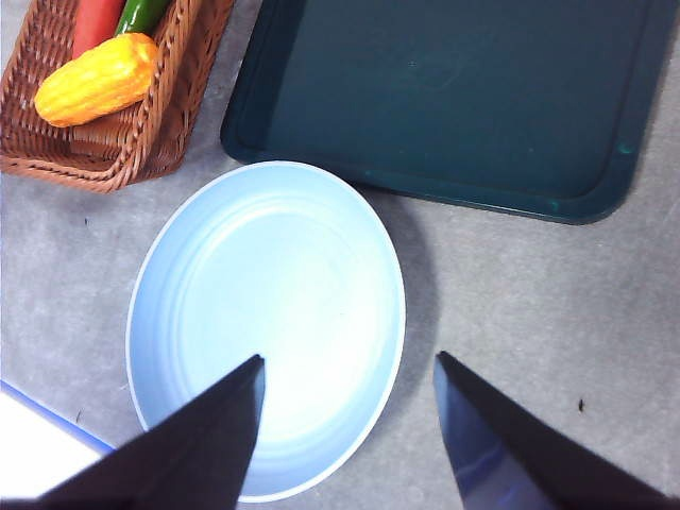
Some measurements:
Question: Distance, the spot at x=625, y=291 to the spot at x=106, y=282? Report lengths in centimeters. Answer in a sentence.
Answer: Measured point to point, the spot at x=625, y=291 and the spot at x=106, y=282 are 36.2 centimeters apart.

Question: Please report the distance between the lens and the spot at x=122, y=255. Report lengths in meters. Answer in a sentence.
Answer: Looking through the camera, the spot at x=122, y=255 is about 0.386 meters away.

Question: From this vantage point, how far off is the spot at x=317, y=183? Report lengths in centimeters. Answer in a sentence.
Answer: Seen from the camera, the spot at x=317, y=183 lies at a depth of 29.3 centimeters.

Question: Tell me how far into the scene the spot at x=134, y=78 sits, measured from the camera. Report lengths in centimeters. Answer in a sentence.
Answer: The z-distance from the camera to the spot at x=134, y=78 is 35.4 centimeters.

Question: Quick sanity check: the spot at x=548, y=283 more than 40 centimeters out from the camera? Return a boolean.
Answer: false

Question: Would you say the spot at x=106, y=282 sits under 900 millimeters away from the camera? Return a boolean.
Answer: true

